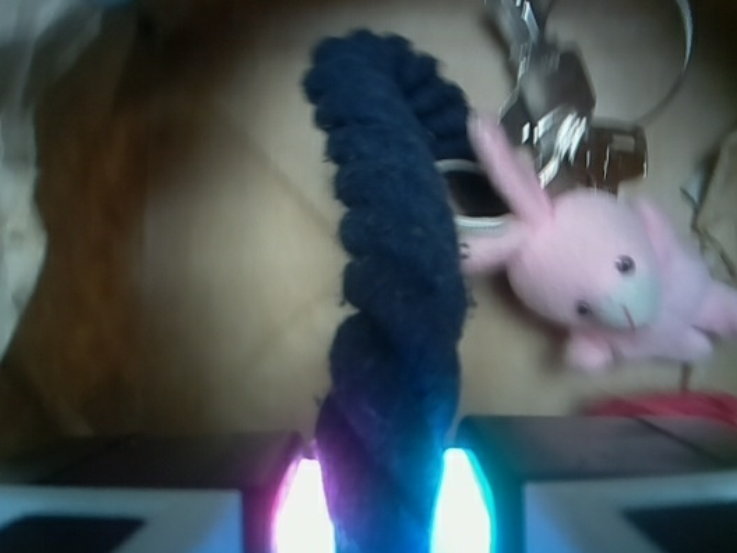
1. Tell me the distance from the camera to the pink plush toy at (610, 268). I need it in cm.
Approximately 11.8 cm
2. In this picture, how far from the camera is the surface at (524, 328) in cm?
Approximately 14.4 cm
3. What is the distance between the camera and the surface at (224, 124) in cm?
Approximately 14.2 cm
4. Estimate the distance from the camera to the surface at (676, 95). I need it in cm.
Approximately 14.1 cm
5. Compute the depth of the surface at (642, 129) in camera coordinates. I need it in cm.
Approximately 14.1 cm
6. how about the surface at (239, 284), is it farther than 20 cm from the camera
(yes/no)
No
